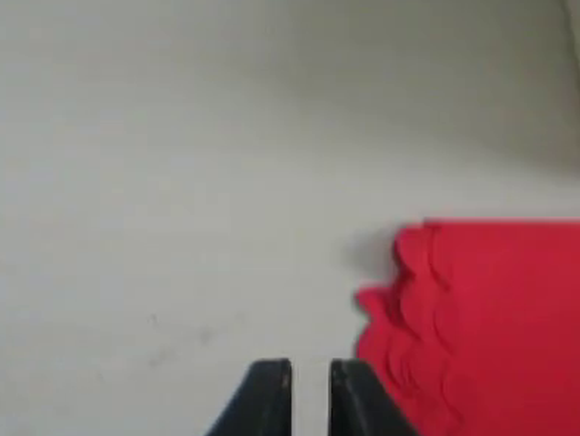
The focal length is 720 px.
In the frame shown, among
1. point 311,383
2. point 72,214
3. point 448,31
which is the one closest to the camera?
point 311,383

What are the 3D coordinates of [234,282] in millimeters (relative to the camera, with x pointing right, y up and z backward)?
(-31, -36, -403)

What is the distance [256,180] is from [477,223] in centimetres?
13.7

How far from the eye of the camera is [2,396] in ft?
1.170

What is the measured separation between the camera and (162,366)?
0.372 metres

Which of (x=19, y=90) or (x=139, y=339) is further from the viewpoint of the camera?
(x=19, y=90)

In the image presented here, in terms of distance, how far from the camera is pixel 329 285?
1.335 ft

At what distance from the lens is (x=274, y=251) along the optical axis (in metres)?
0.417

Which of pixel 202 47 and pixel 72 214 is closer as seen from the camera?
pixel 72 214

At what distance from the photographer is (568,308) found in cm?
40.1

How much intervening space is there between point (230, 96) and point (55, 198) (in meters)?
0.133

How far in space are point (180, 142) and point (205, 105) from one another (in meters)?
0.036

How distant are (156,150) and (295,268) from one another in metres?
0.118

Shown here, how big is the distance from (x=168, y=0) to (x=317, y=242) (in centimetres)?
23.1

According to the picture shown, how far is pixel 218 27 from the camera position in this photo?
20.57 inches

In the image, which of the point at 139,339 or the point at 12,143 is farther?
the point at 12,143

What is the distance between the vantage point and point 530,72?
52.2 centimetres

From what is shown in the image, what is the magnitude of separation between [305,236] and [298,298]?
42 millimetres

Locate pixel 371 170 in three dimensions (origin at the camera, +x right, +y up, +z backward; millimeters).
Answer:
(52, 30, -458)

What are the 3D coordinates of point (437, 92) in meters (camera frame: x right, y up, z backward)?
(0.103, 0.088, -0.504)

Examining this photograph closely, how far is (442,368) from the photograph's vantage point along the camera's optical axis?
376 mm

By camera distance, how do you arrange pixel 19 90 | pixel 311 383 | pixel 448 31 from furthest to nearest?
pixel 448 31 > pixel 19 90 > pixel 311 383

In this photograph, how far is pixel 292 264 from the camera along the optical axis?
413 millimetres
